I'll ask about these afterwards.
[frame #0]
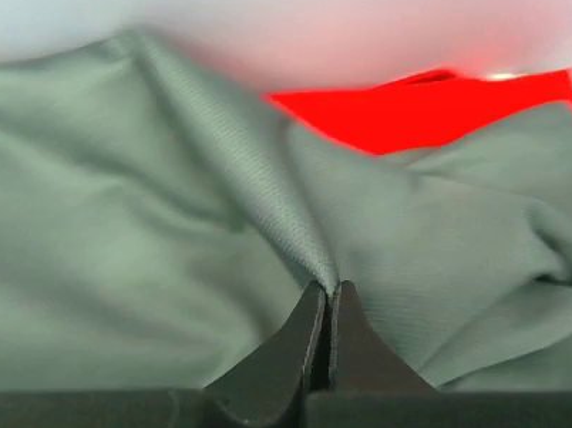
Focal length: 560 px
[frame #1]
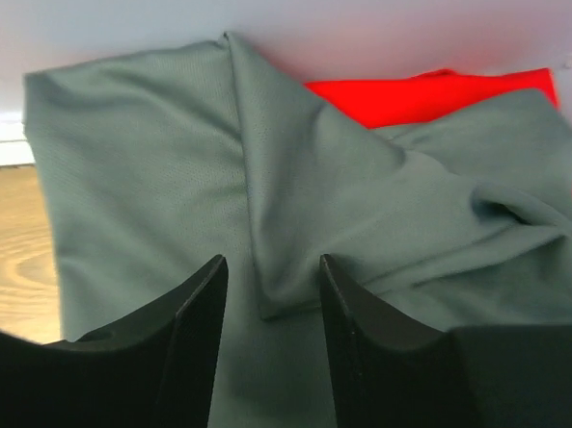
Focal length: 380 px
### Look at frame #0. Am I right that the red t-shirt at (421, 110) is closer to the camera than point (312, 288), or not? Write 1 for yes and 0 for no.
0

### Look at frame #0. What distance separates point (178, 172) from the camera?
16.3 centimeters

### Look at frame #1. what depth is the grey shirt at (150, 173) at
16.9 centimeters

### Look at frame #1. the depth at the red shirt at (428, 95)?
19.5 centimeters

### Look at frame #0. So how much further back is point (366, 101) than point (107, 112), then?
3.5 centimeters

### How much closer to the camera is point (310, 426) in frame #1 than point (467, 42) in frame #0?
5.5 centimeters

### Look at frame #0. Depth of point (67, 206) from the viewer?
15.9 centimeters

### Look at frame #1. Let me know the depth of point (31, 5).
15.1 centimeters

